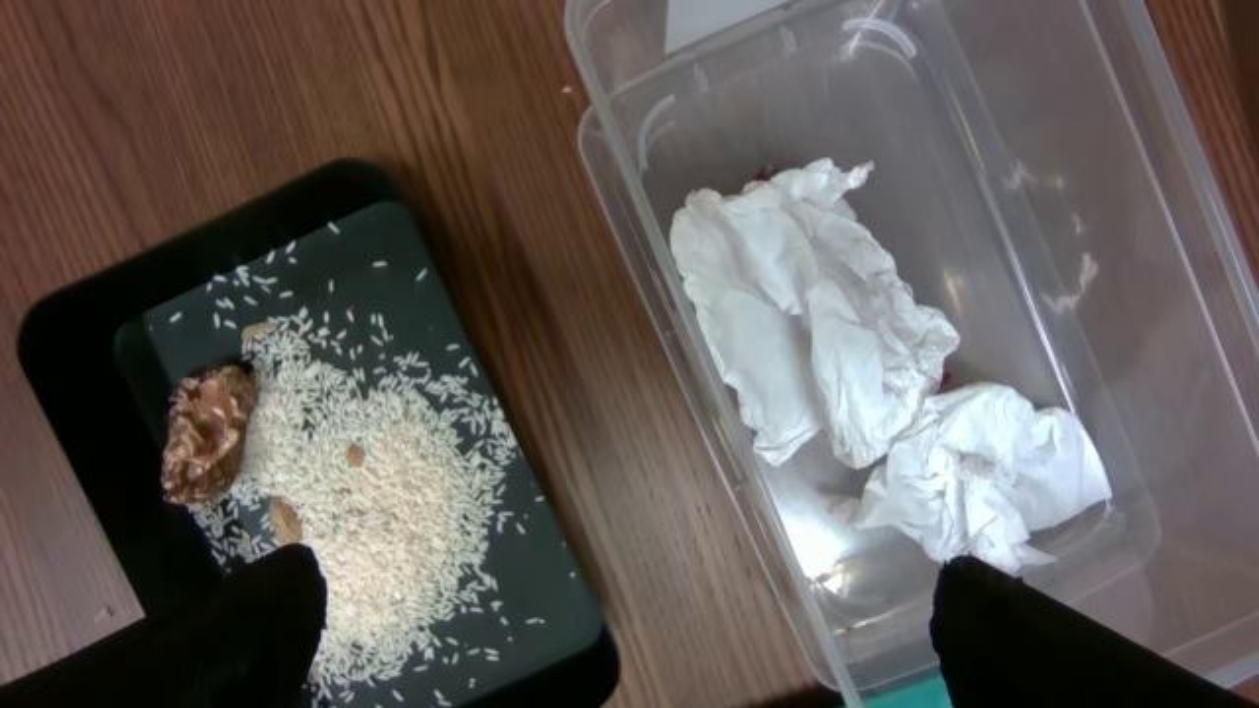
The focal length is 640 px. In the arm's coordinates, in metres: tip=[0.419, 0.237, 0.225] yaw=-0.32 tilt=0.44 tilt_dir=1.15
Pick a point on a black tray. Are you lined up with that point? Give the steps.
Black tray: at (107, 354)
Spot straight below the gripper: (609, 413)
Gap right in the picture ≈ -0.248 m
Gap up in the picture ≈ 0.027 m
Picture right, in the arm's axes = (cos(yaw), sin(yaw)) = (cos(-0.32), sin(-0.32)) = (0.949, -0.315)
Picture up, in the arm's axes = (-sin(yaw), cos(yaw)) = (0.315, 0.949)
Move = gap right × picture right + gap up × picture up = -0.248 × (0.949, -0.315) + 0.027 × (0.315, 0.949) = (-0.227, 0.104) m
Goal = tip + move = (0.419, 0.237) + (-0.227, 0.104) = (0.192, 0.341) m
Distance to move = √((-0.227)² + 0.104²) = 0.250 m
Lined up (within 0.02 m)? 0.250 ≥ 0.02, so no
